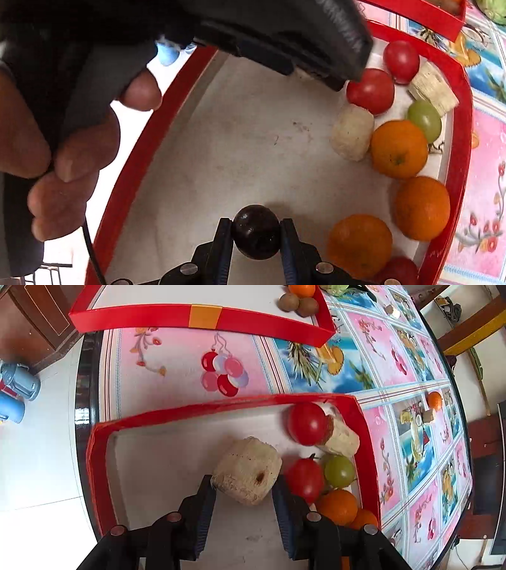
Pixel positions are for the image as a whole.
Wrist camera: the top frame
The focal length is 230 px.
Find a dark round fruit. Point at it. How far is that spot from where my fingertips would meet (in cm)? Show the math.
Where the fingertips would meet: at (256, 229), depth ≈ 12.9 cm
Dark round fruit: at (257, 237), depth ≈ 10.9 cm
Ahead = object depth − fingertip depth = 10.9 − 12.9 = -2.0 cm
Right of the fingertips ≈ 0.0 cm
Down from the fingertips ≈ -0.2 cm
Distance = √(ahead² + right² + down²) = √((-2.0)² + 0.0² + (-0.2)²) = 2.0 cm
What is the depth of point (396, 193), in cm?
11.0
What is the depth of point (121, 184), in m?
0.147
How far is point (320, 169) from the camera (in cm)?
14.0
